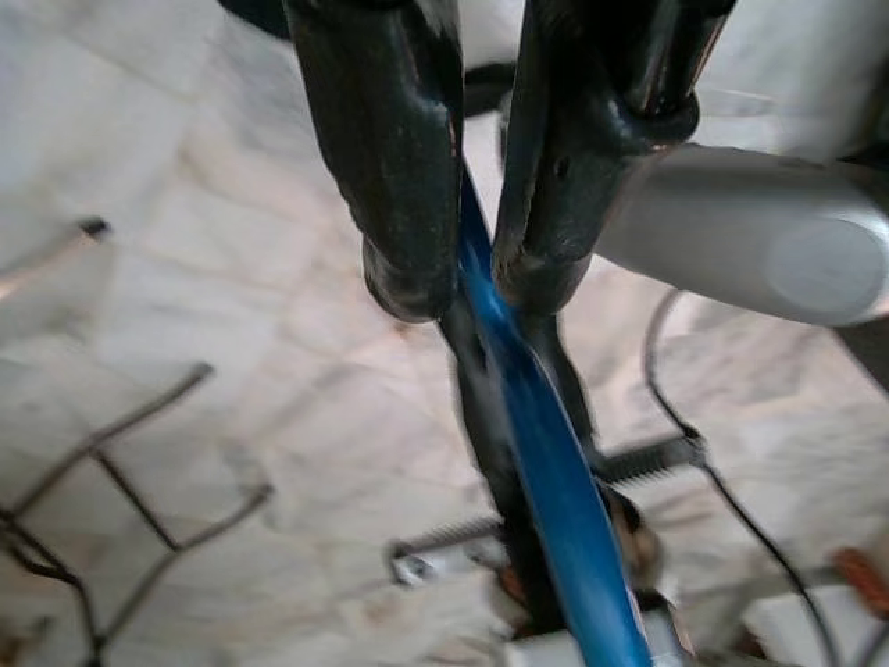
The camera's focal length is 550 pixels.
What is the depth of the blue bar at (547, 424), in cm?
10.3
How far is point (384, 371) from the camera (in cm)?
115.6
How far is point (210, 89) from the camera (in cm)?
78.2
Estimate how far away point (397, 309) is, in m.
0.095
